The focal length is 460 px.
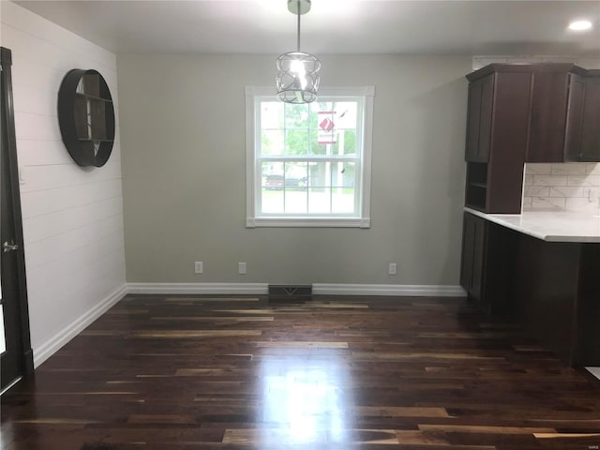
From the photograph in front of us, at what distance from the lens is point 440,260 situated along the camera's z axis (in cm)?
479

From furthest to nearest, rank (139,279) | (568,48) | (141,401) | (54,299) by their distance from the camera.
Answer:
1. (139,279)
2. (568,48)
3. (54,299)
4. (141,401)

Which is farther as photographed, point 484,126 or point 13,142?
point 484,126

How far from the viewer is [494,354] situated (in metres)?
3.42

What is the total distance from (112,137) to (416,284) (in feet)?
11.0

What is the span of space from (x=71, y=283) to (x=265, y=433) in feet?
7.08

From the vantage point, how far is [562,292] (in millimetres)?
3316

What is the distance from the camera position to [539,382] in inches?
118

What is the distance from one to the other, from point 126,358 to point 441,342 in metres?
2.40

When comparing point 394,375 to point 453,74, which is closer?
point 394,375

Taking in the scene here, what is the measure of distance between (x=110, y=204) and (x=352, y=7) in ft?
9.40

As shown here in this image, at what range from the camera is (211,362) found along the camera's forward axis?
10.7 ft

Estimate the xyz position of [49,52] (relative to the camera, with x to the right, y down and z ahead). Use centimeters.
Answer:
(-180, -124, 330)

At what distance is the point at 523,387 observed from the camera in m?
2.95

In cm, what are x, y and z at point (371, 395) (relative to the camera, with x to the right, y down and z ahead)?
(44, 105, 283)

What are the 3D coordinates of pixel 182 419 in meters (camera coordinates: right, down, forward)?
(-0.66, 1.09, 2.58)

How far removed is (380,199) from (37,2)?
3.28 metres

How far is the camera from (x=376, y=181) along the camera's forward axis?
185 inches

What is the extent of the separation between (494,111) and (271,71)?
211cm

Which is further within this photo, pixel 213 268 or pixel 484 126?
pixel 213 268

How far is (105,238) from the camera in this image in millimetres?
4332

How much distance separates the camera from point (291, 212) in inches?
191

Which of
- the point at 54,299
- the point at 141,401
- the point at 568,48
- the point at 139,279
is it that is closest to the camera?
the point at 141,401
